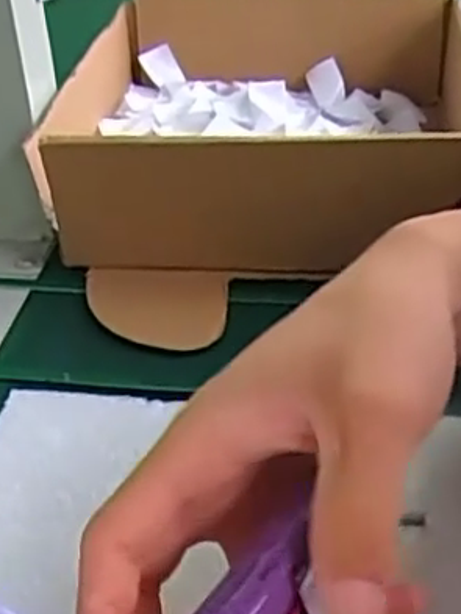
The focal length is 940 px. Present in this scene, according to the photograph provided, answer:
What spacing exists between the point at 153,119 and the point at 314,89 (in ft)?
0.370

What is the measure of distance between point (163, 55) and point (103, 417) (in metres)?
0.297

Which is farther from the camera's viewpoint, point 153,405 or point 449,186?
point 449,186

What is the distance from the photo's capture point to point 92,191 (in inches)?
16.78

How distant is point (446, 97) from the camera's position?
57.6 cm

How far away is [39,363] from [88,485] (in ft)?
0.297

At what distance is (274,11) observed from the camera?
0.565 metres

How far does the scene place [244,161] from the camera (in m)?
0.405

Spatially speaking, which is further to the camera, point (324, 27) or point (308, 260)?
point (324, 27)

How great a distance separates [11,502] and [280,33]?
1.197ft

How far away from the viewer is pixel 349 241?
1.403 ft

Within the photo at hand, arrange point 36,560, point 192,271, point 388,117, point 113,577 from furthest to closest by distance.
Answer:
point 388,117
point 192,271
point 36,560
point 113,577

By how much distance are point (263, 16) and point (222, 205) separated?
7.83 inches

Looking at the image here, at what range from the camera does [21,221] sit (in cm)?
47.1

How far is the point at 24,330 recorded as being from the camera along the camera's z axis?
1.387 ft

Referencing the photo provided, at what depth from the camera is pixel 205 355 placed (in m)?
0.402

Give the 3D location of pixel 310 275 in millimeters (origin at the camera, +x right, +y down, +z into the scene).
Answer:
(37, -15, 439)

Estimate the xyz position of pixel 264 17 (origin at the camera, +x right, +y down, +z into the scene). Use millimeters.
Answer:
(21, -178, 569)

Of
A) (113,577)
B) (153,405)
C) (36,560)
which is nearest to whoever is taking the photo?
(113,577)

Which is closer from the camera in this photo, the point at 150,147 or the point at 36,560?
the point at 36,560

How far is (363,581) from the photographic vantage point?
8.81 inches

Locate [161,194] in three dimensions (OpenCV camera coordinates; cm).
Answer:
(-3.1, -5.1, 42.3)

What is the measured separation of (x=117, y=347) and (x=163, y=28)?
251 millimetres
